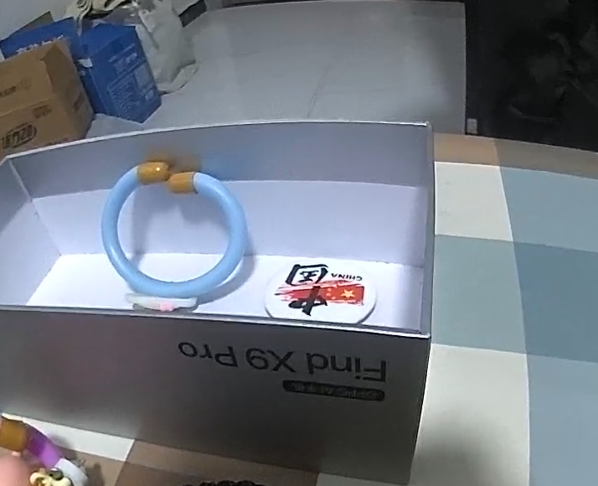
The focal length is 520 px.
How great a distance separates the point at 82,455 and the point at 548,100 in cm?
42.9

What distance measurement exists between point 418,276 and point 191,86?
4.952 ft

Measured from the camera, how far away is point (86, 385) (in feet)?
0.45

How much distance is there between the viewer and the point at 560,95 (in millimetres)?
385

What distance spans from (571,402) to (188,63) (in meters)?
1.70

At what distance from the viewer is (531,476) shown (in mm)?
130

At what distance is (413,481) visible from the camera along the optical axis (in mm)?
134

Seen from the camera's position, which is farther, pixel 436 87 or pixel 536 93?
pixel 436 87

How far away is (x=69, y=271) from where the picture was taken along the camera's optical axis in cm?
22.9

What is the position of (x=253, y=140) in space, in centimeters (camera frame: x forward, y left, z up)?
(18.6, 1.5, 3.8)

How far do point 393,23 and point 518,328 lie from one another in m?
1.98

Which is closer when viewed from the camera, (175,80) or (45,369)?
(45,369)

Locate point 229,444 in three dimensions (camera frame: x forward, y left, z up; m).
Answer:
(0.139, 0.019, -0.058)

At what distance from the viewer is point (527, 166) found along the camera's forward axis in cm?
25.6

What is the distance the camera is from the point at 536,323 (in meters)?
0.17

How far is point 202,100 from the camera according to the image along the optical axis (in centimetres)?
146.3

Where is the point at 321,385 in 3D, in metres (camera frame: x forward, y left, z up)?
(0.112, -0.005, -0.031)

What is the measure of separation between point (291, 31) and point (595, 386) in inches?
77.40

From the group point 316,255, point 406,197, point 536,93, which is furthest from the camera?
point 536,93

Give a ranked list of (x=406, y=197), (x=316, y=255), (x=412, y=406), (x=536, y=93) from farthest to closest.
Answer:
(x=536, y=93)
(x=316, y=255)
(x=406, y=197)
(x=412, y=406)

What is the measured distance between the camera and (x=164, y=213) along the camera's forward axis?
0.21 metres

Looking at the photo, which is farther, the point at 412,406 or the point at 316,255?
the point at 316,255

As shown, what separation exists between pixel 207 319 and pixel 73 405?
7.5 cm
